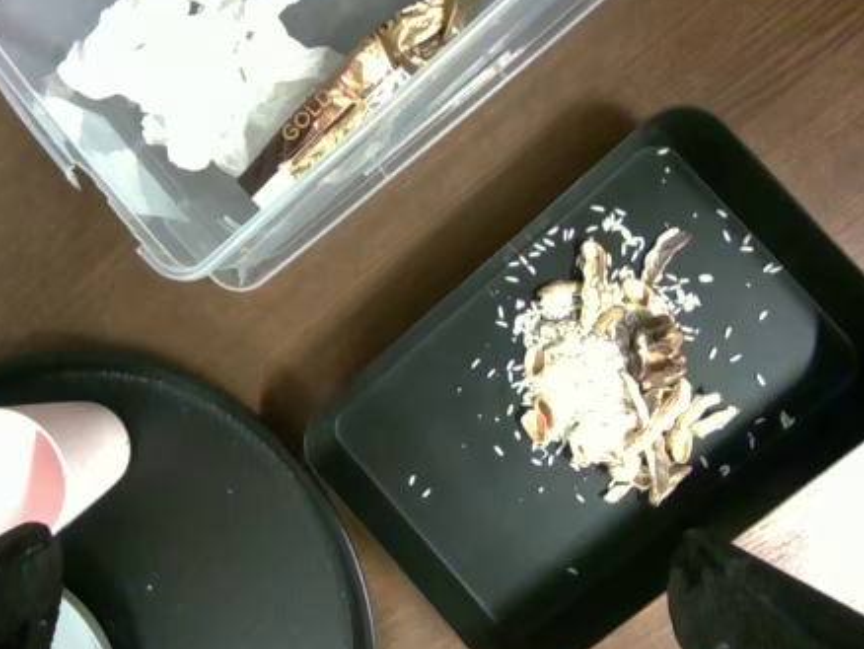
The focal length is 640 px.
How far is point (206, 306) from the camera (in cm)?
39.5
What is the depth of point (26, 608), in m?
0.086
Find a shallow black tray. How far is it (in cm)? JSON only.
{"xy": [535, 563], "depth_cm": 36.8}
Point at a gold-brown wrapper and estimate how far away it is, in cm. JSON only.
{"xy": [409, 40], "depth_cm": 33.7}
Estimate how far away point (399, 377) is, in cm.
37.5
